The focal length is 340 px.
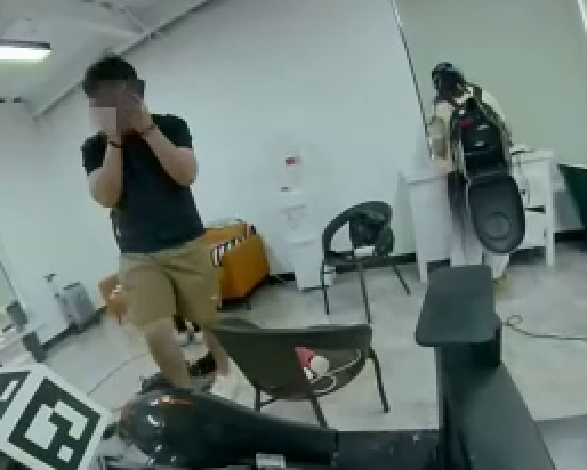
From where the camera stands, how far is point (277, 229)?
3.099 metres

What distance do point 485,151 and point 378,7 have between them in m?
1.476

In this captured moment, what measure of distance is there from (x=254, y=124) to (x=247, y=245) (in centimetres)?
103.2

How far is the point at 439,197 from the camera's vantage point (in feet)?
7.386

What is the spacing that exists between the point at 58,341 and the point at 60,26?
3.168 m

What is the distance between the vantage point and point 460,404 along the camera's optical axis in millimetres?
182

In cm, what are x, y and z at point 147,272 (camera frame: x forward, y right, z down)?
(138.7, -61.9, 14.8)

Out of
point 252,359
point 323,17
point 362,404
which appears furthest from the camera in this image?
point 323,17

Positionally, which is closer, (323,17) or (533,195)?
(533,195)

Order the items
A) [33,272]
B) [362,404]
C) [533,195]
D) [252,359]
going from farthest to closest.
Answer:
1. [33,272]
2. [533,195]
3. [362,404]
4. [252,359]

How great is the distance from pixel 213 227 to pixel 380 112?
1.723 m

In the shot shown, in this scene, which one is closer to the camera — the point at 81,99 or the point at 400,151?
the point at 400,151

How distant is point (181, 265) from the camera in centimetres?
143.7

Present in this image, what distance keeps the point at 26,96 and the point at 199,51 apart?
7.291 feet

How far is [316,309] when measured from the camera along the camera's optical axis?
2.413 metres

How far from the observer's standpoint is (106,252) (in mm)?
3707

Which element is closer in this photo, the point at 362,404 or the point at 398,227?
the point at 362,404

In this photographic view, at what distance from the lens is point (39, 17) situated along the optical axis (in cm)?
189.4

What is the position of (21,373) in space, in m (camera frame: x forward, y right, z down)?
(0.182, -0.185, 0.088)

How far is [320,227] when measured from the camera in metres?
2.891

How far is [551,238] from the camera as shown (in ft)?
7.004

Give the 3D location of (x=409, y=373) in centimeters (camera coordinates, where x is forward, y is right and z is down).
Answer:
(149.4, 55.3, 62.6)

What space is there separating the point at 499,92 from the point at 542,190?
87.6 centimetres
